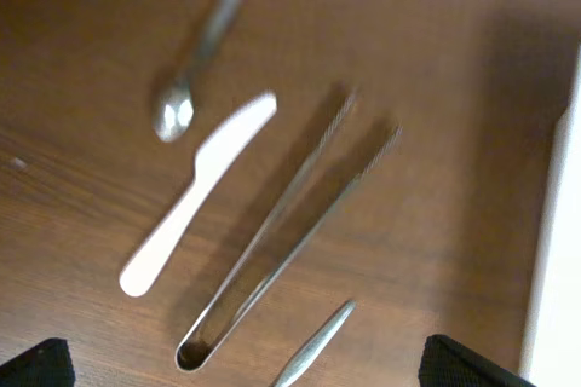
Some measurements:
Query: Tell me the sideways offset of the grey metal handle seen at <305, 356> relative to the end effector.
Result: Right by 1.6 inches
Query: If I'm the end effector, what's the offset to the white serrated plastic knife seen at <239, 128> from my fingertips?
Result: Left by 0.3 inches, up by 0.1 inches, forward by 8.7 inches
Query: Give me the fingertip distance to the thin metal utensil seen at <193, 351>.
Result: 8.0 inches
Query: how far do I still have to push forward to be even with the grey metal handle seen at <305, 356>
Result: 5.5 inches
